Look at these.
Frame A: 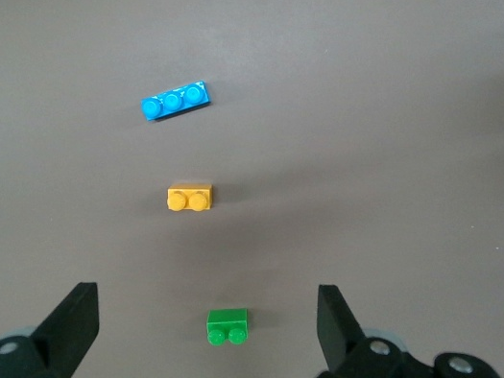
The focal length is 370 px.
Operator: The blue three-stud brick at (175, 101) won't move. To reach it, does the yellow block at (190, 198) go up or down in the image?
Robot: up
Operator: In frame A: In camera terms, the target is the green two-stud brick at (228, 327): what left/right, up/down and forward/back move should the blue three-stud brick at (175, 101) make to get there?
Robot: 7.5 cm to the right / 34.4 cm down / 4.8 cm forward
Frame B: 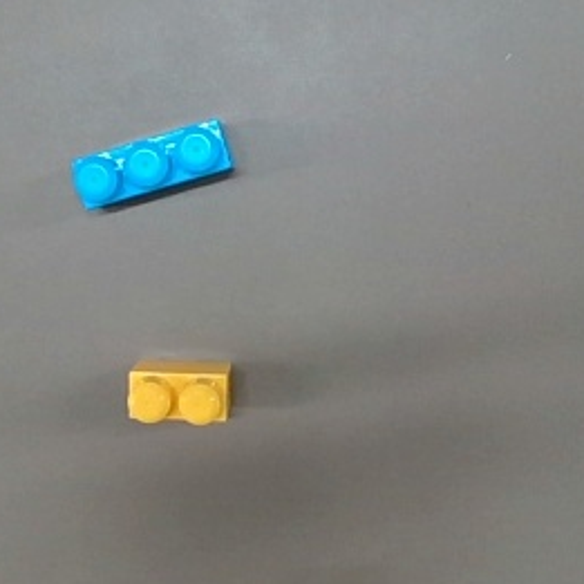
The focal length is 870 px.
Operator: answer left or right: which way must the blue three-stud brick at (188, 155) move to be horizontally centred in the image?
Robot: right
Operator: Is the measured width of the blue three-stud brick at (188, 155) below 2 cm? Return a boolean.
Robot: false
